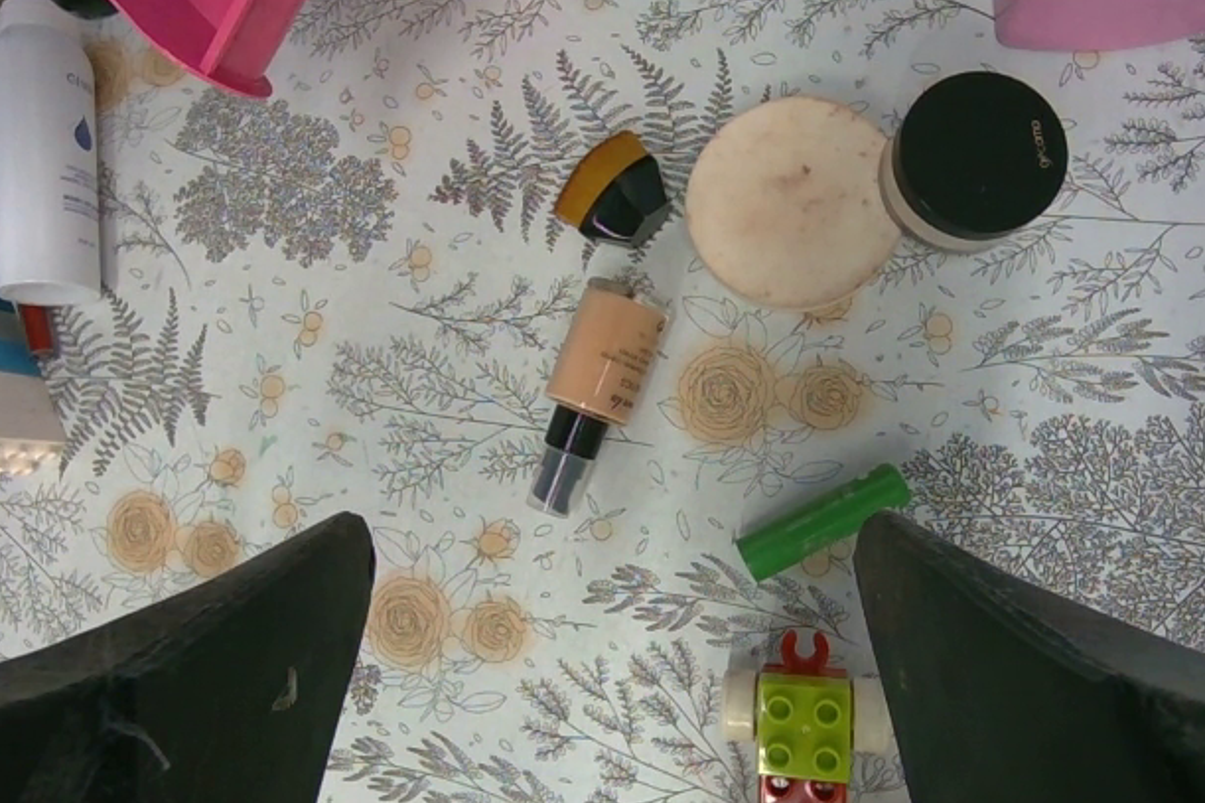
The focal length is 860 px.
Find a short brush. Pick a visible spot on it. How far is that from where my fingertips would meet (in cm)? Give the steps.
Where the fingertips would meet: pixel (612, 527), depth ≈ 14.9 cm
Short brush: pixel (616, 186), depth ≈ 34.9 cm
Ahead = object depth - fingertip depth = 34.9 - 14.9 = 20.0 cm
Right of the fingertips ≈ 0.0 cm
Down from the fingertips ≈ -11.5 cm
Straight-line distance = √(ahead² + right² + down²) = √(20.0² + 0.0² + (-11.5)²) = 23.1 cm
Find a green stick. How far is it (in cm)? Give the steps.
Location: (823, 523)
Opposite edges: (743, 562), (906, 480)
Size in the image = √((906 - 743)² + (562 - 480)²) = 182 px
Physical size ≈ 6.9 cm
Distance = focal length × physical size / size in the image = 860 × 6.9 / 182 = 32.6 cm
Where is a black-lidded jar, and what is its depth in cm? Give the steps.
Location: (973, 156)
Opposite edges: (901, 193), (1055, 116)
Size in the image = √((1055 - 901)² + (193 - 116)²) = 172 px
Physical size ≈ 6.4 cm
Distance = focal length × physical size / size in the image = 860 × 6.4 / 172 = 32.0 cm
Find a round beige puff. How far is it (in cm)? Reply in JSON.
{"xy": [793, 202], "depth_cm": 34.5}
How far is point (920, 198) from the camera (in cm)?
31.0
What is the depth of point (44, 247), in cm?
39.3
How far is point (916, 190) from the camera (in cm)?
31.0
